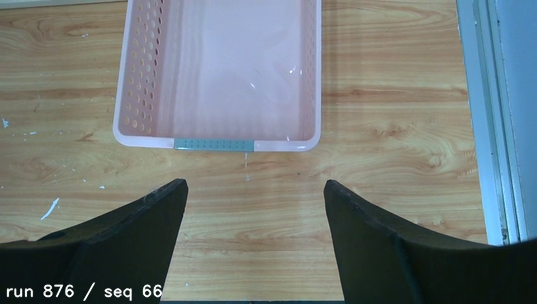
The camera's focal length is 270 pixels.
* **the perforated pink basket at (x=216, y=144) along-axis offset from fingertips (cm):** 9.5
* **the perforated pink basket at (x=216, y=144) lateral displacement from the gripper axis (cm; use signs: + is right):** -4.3
